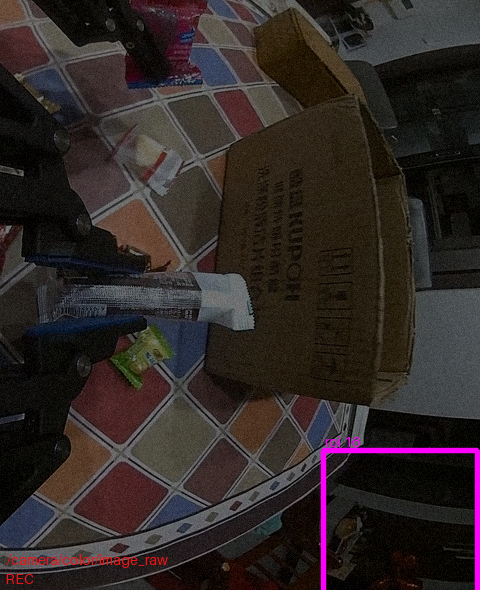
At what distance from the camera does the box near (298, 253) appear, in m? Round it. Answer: Approximately 0.19 m
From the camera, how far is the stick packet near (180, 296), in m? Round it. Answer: Approximately 0.12 m
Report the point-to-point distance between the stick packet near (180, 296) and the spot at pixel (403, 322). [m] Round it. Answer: Approximately 0.24 m
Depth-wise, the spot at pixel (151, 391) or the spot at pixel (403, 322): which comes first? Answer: The spot at pixel (151, 391)
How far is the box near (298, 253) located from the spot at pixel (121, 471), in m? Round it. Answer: Approximately 0.22 m
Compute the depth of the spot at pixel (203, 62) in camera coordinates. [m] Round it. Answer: Approximately 0.26 m
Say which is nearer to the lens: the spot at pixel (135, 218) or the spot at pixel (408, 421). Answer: The spot at pixel (135, 218)
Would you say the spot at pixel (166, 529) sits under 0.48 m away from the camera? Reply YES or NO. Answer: YES
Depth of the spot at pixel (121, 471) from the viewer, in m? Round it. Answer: Approximately 0.18 m
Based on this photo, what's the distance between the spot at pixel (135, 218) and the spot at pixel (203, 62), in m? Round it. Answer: Approximately 0.24 m
